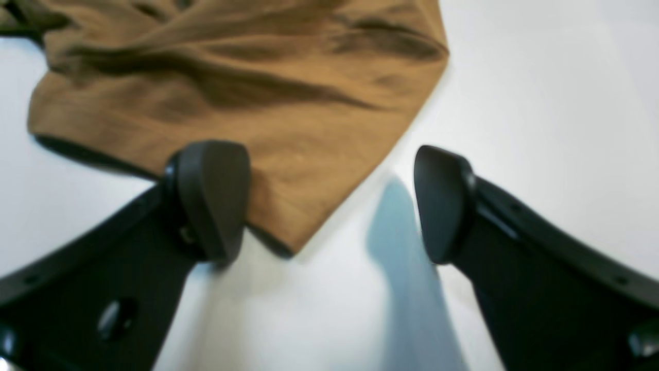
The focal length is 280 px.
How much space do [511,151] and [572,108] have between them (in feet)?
0.149

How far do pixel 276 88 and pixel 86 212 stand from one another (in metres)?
0.088

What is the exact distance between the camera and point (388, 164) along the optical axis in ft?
0.391

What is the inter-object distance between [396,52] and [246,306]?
0.116 meters

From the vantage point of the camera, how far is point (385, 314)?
0.101m

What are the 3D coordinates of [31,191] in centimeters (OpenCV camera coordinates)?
(-11.8, 0.2, 11.0)

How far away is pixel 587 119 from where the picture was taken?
135mm

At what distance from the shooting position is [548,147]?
128 mm

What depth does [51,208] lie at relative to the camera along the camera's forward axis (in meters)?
0.108

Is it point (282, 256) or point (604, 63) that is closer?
point (282, 256)

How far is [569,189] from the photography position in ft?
0.396

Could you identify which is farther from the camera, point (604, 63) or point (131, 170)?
point (604, 63)

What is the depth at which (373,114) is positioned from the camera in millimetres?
112

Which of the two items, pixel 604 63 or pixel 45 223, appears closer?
pixel 45 223

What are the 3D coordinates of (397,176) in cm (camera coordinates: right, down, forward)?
(2.8, -0.4, 11.9)

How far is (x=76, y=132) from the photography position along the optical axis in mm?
112

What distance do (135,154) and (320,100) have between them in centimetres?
7.1

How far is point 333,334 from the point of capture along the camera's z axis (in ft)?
0.318

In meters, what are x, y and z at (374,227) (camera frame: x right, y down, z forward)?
(0.017, 0.016, 0.111)

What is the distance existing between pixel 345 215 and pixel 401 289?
0.034 meters

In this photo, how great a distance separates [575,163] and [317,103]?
118mm
